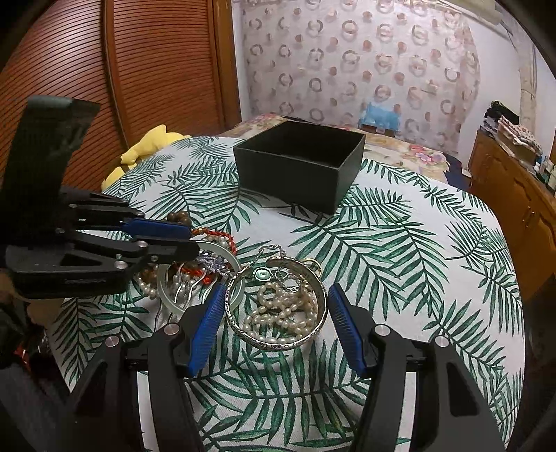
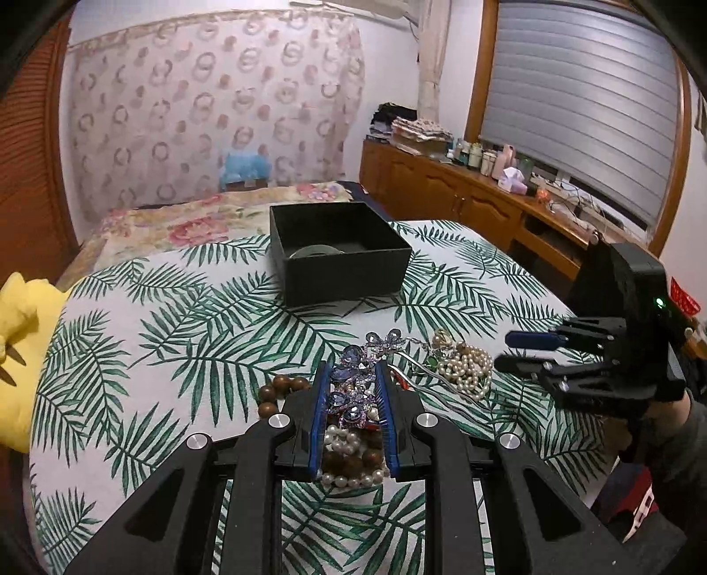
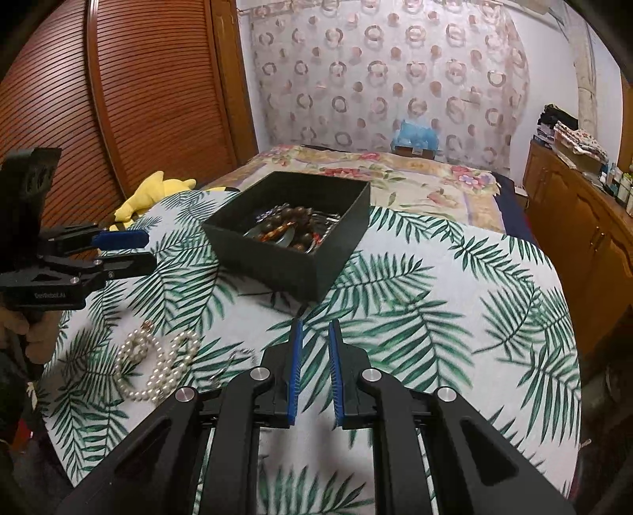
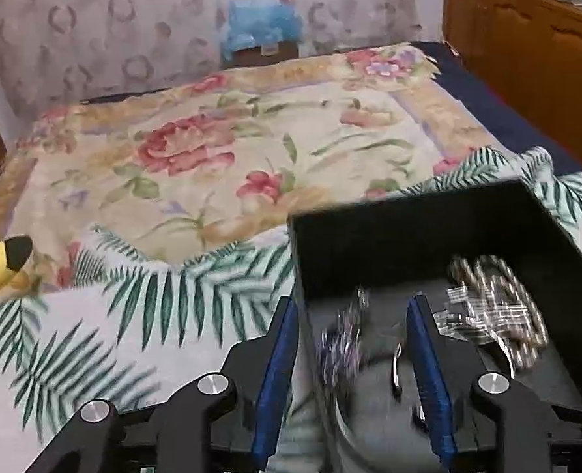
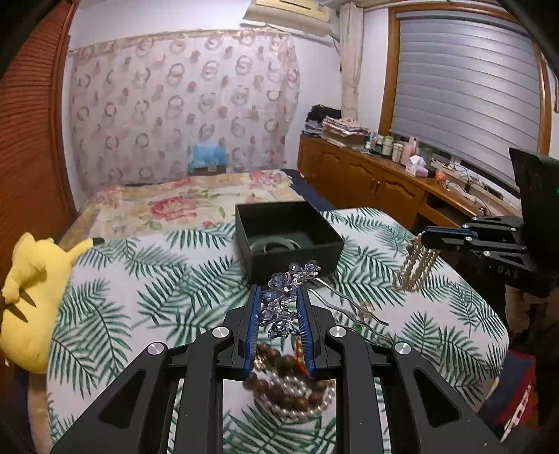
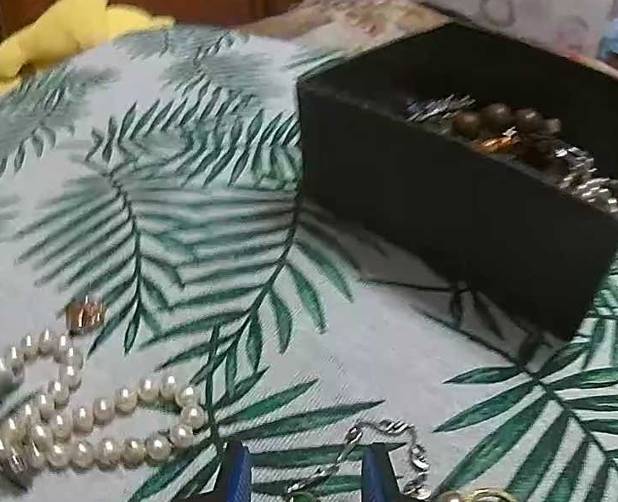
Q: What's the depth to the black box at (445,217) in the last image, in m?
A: about 0.178 m
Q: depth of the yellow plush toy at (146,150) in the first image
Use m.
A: about 0.619 m
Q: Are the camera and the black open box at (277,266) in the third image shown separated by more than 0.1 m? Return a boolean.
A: true
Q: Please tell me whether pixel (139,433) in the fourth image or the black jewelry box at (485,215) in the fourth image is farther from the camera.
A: the black jewelry box at (485,215) in the fourth image
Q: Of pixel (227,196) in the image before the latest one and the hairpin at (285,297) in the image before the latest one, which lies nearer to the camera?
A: the hairpin at (285,297) in the image before the latest one
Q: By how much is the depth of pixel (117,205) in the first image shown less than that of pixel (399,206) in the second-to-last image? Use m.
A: 1.108 m
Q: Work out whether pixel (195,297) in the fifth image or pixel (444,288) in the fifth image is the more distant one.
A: pixel (444,288) in the fifth image
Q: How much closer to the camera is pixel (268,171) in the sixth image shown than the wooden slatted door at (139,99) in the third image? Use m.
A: 0.384 m
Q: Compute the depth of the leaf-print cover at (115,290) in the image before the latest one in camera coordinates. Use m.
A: about 0.227 m
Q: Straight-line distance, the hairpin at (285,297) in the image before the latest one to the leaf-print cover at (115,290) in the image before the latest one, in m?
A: about 0.252 m
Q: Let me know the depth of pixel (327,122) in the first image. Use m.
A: about 1.886 m
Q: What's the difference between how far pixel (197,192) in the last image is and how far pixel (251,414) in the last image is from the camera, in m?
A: about 0.086 m
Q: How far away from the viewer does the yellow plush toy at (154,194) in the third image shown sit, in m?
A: about 0.616 m
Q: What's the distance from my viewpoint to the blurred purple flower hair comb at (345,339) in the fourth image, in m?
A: about 0.180 m
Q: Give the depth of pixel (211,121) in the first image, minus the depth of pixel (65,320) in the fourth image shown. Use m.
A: 0.983 m
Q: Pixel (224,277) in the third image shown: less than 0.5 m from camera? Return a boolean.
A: true
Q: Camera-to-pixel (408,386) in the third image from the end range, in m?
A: about 0.174 m
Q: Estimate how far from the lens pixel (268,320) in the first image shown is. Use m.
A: about 0.144 m
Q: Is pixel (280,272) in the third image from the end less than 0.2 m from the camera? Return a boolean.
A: false
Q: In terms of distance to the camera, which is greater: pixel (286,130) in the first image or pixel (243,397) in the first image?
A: pixel (286,130) in the first image
